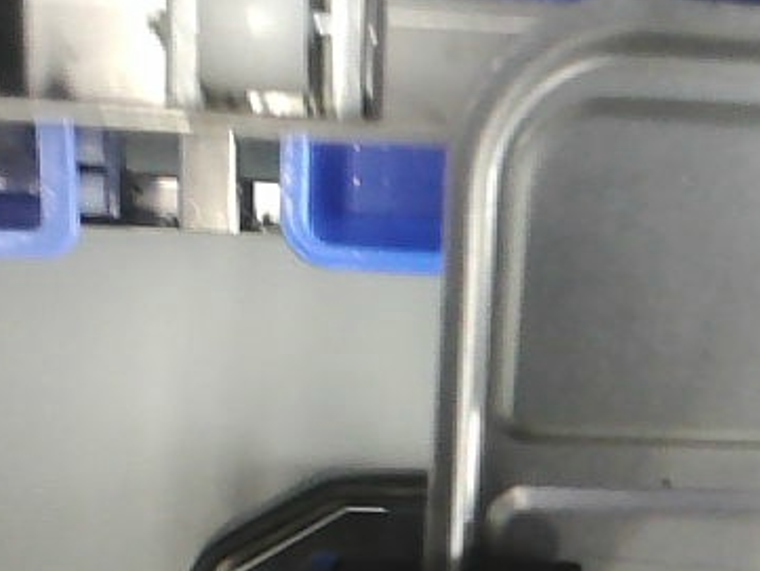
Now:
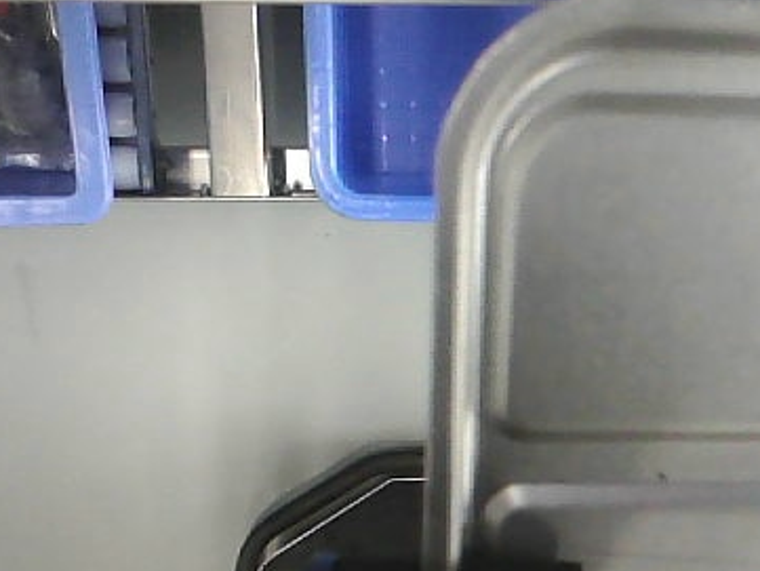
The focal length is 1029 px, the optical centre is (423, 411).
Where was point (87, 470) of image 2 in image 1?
[37, 490]
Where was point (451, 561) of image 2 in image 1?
on the gripper
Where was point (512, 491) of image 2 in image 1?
moved
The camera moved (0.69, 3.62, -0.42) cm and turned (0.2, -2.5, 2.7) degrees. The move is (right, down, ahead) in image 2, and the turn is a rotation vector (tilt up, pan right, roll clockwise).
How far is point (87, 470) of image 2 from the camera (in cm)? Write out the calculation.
Match in image 1: (37, 490)
Lens distortion: small
Without the rotation = (37, 490) rotated by (-0.2, 2.5, -2.7) degrees = (91, 509)
Parallax in y = 509 - 470 = 39 px
Pixels from centre = 509 - 411 = 98 px
Depth = (focal length * move down - pixels from centre * move ahead) / parallax = (1029 * 3.62 - 98 * (-0.42)) / 39 = (3724.98 - (-41.16)) / 39 = 3766.14 / 39 = 96.6 cm
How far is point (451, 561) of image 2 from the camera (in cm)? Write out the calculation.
Match in image 1: it moves with the camera, so can't triangulate
Depth ≈ 11.7 cm
